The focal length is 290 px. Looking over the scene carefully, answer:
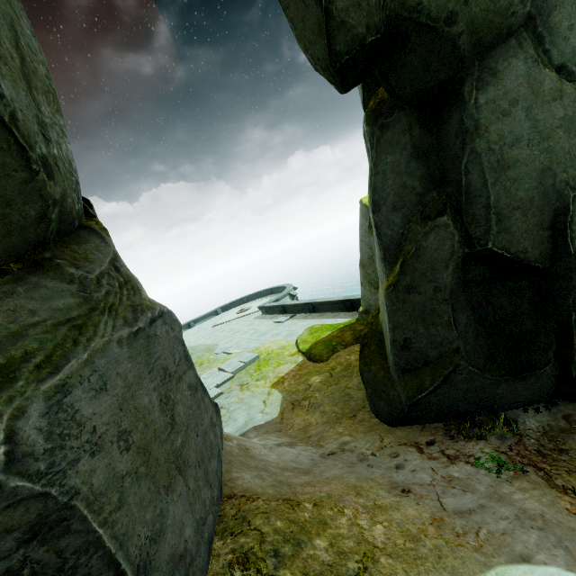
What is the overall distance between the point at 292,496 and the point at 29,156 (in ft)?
14.2

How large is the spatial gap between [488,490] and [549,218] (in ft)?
13.6

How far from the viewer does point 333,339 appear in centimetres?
1209

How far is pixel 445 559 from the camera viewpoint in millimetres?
2953

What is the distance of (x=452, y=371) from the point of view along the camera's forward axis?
5148 mm

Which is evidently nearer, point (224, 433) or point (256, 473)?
point (256, 473)

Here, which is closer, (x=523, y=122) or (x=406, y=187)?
(x=523, y=122)

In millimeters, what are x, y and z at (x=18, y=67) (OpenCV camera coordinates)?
(-1843, -1504, 1969)

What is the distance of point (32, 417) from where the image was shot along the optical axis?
1.39 m

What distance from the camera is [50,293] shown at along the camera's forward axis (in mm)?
1879

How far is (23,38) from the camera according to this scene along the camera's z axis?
2223mm

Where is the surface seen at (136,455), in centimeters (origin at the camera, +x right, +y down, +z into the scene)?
(-100, 111, 191)

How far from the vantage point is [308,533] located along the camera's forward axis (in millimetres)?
3014

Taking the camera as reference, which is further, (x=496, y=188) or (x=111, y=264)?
(x=496, y=188)

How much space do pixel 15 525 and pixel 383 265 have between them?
6.12 metres

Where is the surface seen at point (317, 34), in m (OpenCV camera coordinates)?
(0.46, -3.99, 4.54)

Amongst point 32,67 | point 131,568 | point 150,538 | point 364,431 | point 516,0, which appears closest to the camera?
point 131,568

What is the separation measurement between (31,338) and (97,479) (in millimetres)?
873

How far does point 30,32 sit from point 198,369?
15.3m

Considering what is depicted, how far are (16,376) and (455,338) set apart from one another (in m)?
5.81

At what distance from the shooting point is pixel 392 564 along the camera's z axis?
9.22 feet

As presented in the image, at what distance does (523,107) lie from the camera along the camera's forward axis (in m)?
4.23

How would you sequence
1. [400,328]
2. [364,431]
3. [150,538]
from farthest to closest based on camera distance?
[364,431], [400,328], [150,538]
